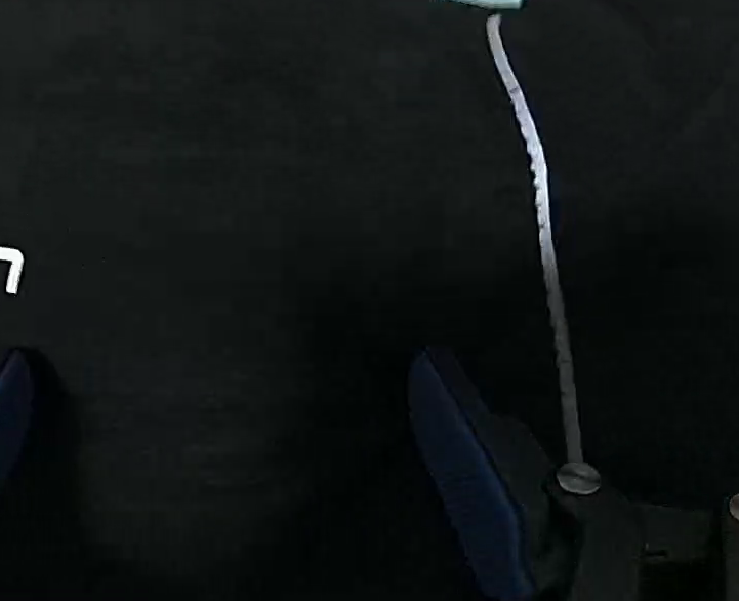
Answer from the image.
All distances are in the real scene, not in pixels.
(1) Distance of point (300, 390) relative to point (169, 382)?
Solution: Roughly 2.6 cm
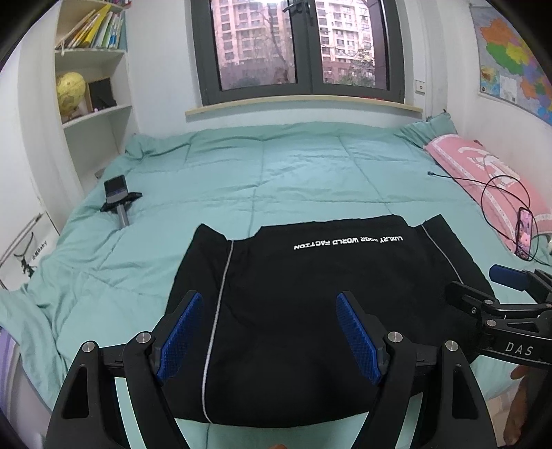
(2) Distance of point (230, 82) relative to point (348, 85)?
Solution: Roughly 68.5 cm
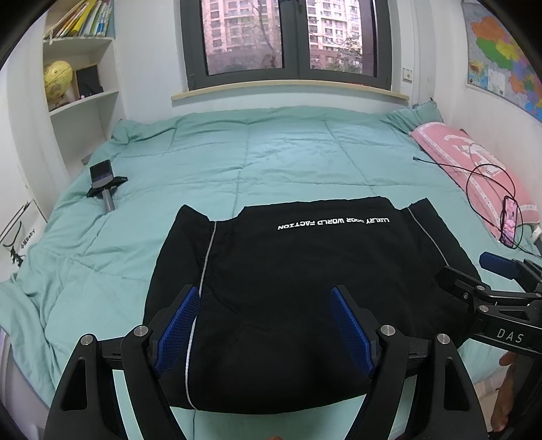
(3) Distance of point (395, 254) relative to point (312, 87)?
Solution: Roughly 102.5 cm
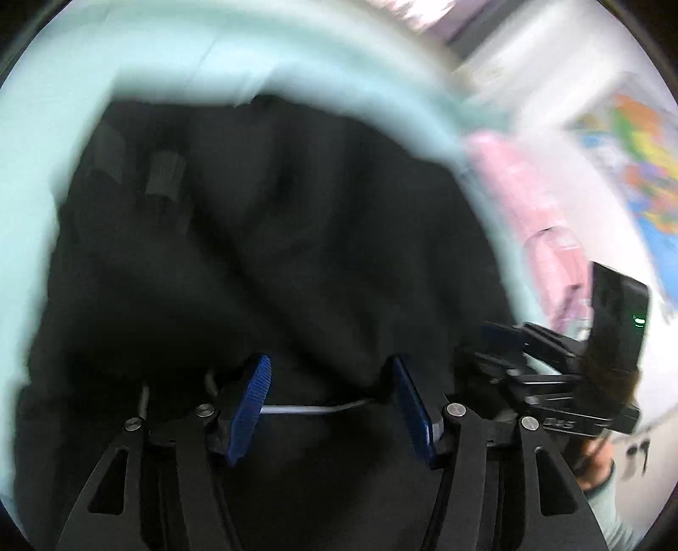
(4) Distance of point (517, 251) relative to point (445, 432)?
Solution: Roughly 64.3 cm
